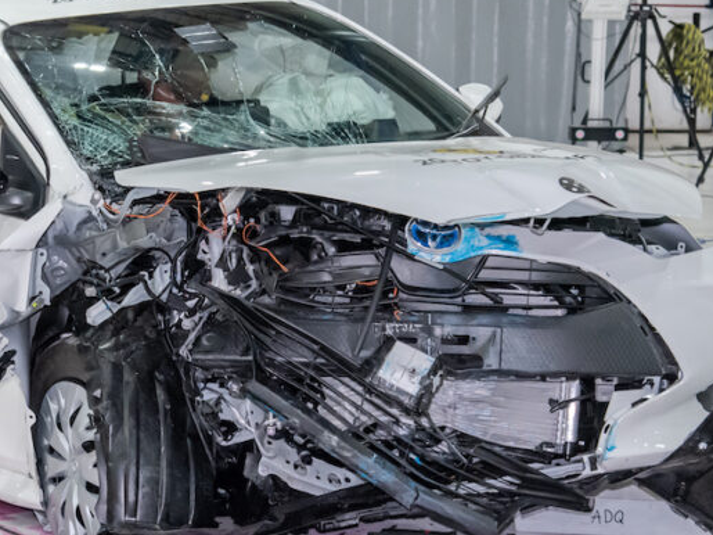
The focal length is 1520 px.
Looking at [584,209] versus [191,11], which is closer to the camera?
[584,209]

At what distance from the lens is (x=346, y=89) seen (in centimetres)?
479

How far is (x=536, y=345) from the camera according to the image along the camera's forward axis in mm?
3575

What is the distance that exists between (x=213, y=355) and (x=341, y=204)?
494 millimetres

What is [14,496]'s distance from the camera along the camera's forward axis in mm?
4122

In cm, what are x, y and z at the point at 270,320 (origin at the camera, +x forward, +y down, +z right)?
(374, 13, -21)

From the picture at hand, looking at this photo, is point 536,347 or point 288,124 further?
point 288,124

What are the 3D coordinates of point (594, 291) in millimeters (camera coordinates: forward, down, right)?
(3702, 58, 566)

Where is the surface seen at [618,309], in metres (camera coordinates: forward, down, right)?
(3.62, 0.10, 0.61)

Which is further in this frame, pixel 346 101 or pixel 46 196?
pixel 346 101

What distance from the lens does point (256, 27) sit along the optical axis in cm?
484

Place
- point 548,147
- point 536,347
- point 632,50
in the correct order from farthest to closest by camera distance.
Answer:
1. point 632,50
2. point 548,147
3. point 536,347

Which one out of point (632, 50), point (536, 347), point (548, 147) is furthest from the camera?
point (632, 50)

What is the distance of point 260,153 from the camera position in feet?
12.9

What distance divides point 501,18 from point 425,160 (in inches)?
409

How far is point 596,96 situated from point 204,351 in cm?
718

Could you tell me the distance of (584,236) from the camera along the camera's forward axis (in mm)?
3813

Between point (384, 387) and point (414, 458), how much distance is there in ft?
0.65

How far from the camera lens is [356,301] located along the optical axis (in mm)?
3730

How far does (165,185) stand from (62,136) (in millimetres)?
563

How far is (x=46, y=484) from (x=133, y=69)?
1224 millimetres

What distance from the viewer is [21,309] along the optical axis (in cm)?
386

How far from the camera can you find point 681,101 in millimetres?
13984
